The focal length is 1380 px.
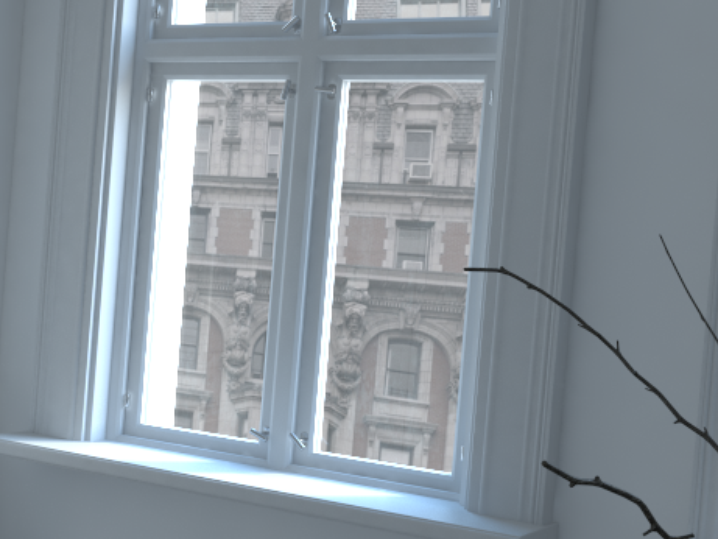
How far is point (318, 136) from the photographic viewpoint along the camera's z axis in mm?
3360

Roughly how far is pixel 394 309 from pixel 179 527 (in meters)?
0.79

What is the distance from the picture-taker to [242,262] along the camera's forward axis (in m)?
3.48

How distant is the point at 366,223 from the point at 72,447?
0.92 meters

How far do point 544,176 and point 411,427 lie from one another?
685 mm

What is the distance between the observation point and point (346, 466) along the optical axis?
10.8 ft

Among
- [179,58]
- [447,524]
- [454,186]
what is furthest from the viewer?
[179,58]

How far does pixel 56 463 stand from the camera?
11.0 feet

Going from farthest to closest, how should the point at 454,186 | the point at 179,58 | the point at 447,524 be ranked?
1. the point at 179,58
2. the point at 454,186
3. the point at 447,524

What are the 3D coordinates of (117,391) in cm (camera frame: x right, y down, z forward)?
(-63, 32, 359)

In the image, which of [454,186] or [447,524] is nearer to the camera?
[447,524]

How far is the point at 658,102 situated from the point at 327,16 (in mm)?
831

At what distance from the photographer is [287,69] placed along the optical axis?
3.41m

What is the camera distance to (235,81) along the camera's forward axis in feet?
11.5

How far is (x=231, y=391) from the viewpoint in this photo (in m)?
3.49

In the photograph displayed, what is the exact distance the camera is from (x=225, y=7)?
3.53 metres

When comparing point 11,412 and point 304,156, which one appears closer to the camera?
point 304,156

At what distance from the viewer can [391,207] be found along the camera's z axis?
3295 millimetres

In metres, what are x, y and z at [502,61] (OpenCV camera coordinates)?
(0.31, -0.45, 3.05)

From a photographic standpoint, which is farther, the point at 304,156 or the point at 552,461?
the point at 304,156

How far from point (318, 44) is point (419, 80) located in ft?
0.88

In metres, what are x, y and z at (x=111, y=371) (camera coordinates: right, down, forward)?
(-0.65, 0.27, 3.60)

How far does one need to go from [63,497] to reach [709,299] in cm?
178
